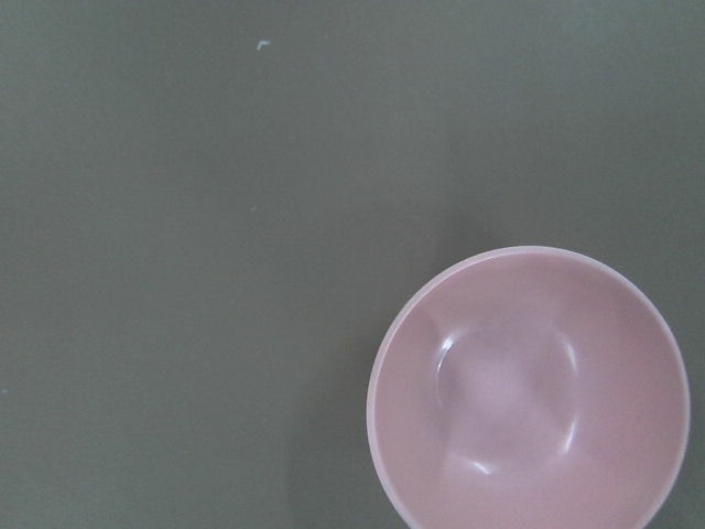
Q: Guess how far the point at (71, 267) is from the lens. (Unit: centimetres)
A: 24.7 centimeters.
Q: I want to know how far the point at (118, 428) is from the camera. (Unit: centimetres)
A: 24.8 centimeters.
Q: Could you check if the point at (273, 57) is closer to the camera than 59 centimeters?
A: Yes.
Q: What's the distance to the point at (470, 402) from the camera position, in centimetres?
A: 24.8 centimeters.
